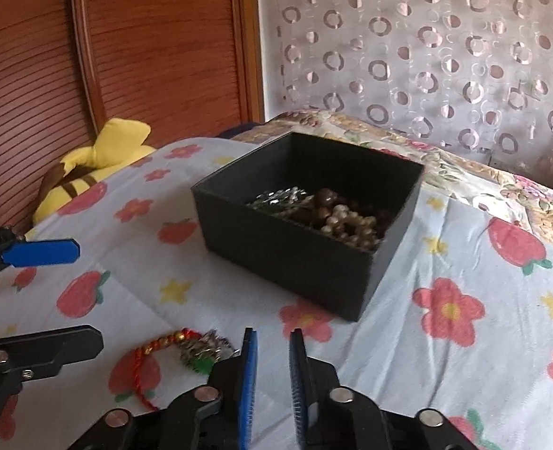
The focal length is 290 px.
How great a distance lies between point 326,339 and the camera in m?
0.16

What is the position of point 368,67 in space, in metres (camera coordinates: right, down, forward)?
(0.619, -1.099, 1.723)

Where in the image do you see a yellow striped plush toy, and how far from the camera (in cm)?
[95,170], 62.3 cm

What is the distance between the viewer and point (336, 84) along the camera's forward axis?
1916mm

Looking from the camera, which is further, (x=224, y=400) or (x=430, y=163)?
(x=430, y=163)

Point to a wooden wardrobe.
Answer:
(38,66)

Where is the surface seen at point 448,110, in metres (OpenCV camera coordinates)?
(1.114, -0.793, 1.574)

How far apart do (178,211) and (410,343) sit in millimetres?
231

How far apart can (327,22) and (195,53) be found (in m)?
1.24

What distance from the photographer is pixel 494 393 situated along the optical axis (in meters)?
0.11

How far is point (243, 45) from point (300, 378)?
1356 mm

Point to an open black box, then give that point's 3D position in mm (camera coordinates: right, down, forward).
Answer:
(284, 255), at (5, 17, 168)

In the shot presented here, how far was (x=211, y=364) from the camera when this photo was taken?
141mm

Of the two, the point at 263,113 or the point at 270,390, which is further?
the point at 263,113

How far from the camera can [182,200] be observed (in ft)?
0.96

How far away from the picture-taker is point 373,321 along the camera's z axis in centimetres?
16.4

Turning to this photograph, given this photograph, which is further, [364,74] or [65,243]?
[364,74]

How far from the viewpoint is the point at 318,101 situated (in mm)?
2057

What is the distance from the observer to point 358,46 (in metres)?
1.67

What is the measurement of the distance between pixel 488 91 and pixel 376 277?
6.422ft
